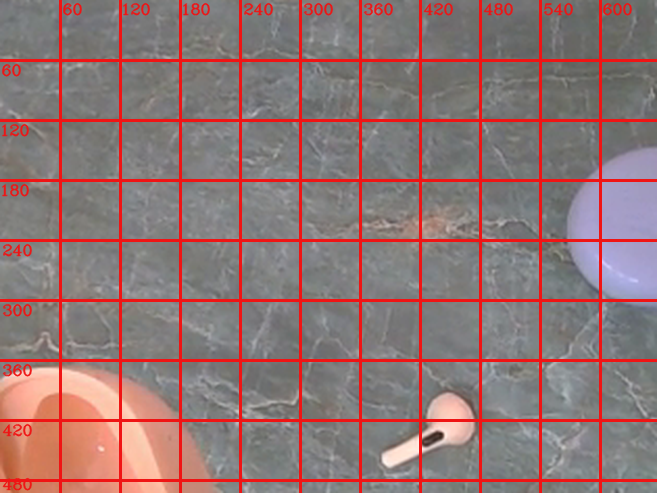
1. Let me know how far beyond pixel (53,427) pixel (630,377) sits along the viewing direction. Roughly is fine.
approx. 7 in
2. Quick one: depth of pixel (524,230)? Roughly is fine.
approx. 11 in
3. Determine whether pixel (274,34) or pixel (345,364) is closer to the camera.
pixel (345,364)
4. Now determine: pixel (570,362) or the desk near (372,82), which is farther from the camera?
the desk near (372,82)
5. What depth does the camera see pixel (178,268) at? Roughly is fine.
approx. 12 in
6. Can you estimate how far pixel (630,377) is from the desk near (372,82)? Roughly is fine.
approx. 5 in
